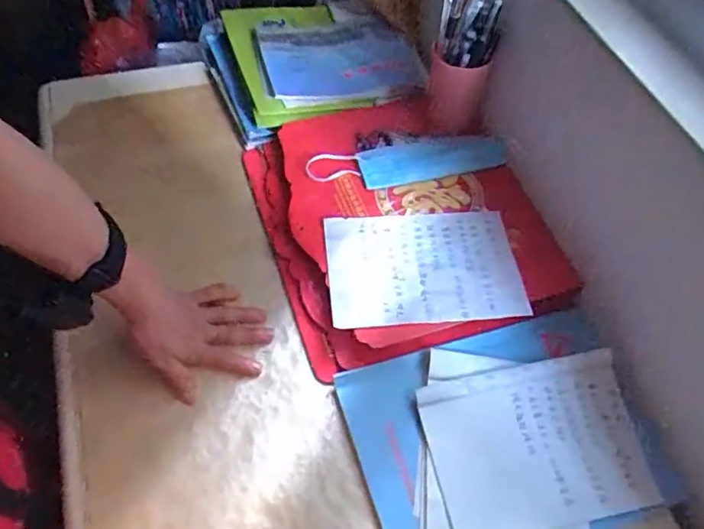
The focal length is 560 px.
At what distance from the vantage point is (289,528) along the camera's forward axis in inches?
19.10

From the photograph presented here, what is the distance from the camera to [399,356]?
56.0 centimetres

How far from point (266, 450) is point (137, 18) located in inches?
35.63

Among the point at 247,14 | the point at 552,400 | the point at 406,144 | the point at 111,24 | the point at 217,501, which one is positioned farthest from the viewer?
the point at 111,24

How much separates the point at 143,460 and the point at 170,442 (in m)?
0.03

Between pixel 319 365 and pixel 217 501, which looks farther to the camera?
pixel 319 365

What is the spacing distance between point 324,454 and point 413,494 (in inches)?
3.47

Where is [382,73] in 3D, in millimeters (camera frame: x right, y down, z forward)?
(41, -257, 754)

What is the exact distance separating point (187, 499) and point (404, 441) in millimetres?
201

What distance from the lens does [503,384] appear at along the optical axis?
55.5 centimetres

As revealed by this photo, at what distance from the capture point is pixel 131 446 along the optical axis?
514 mm

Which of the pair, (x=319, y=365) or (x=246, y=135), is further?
(x=246, y=135)

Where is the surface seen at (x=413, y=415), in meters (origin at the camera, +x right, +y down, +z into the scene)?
(0.059, 0.145, 0.538)

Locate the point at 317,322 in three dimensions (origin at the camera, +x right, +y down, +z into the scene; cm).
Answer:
(-3.6, 6.0, 58.7)

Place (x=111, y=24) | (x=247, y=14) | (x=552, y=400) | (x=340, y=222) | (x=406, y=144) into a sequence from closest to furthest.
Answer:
(x=552, y=400)
(x=340, y=222)
(x=406, y=144)
(x=247, y=14)
(x=111, y=24)

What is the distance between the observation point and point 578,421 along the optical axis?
1.790 ft

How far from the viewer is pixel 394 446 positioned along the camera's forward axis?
523 millimetres

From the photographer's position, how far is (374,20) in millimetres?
807

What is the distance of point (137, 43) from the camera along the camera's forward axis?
3.531 ft

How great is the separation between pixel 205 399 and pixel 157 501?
9.6cm

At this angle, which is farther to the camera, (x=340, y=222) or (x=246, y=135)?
(x=246, y=135)

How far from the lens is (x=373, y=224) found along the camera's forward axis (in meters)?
0.63

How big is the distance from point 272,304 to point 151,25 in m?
0.75
